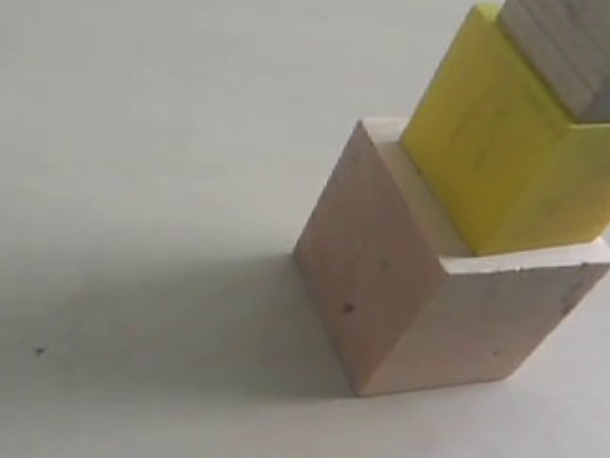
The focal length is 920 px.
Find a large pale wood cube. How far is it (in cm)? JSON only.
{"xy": [423, 312], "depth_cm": 33.0}
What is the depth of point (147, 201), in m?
0.40
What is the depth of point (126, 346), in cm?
34.9
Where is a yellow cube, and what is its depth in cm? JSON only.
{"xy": [526, 179], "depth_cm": 29.7}
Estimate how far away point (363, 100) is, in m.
0.50
